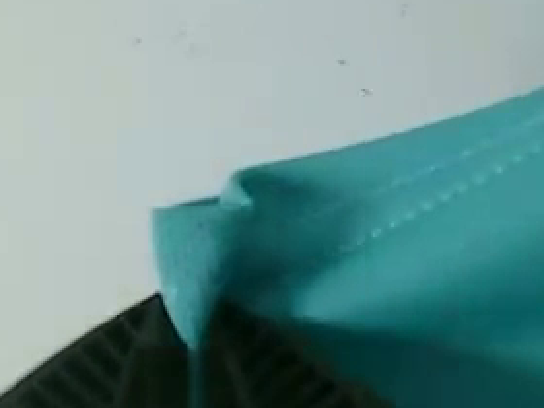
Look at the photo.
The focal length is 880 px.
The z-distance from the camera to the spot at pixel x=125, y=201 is 11.4 inches.
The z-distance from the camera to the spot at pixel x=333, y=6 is 10.7 inches.
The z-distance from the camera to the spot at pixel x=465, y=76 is 10.8 inches.
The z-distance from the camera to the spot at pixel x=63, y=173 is 11.3 inches.
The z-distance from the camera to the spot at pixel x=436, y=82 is 10.9 inches.
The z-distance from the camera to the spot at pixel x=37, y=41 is 11.0 inches.
